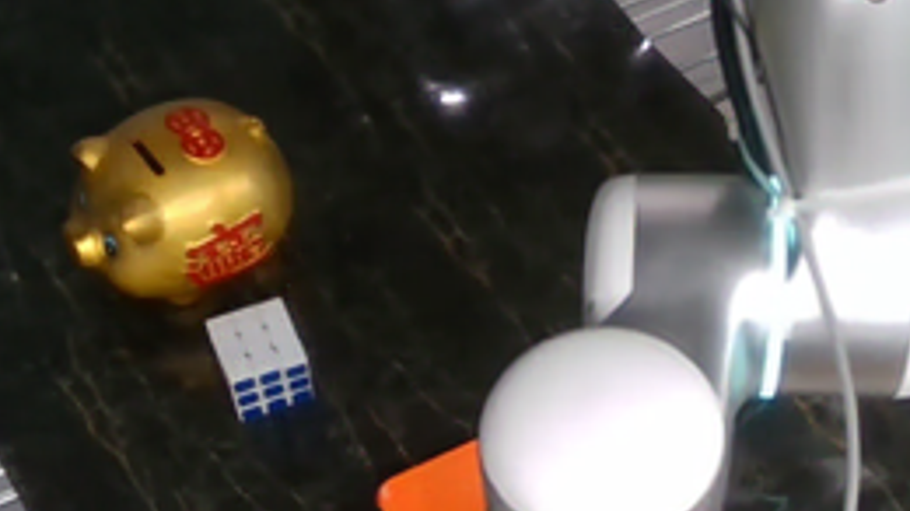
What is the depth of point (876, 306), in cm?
68.4
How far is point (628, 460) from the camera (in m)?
0.580
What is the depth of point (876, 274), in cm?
67.9
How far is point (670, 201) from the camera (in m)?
0.698
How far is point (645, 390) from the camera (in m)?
0.589
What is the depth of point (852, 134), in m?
0.651
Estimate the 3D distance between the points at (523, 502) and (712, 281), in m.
0.134
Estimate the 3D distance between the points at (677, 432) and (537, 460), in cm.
5.2
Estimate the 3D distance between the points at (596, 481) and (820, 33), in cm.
20.3
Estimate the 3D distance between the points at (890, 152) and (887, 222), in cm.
3.1
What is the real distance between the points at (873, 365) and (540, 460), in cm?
19.0
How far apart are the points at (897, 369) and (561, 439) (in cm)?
19.2
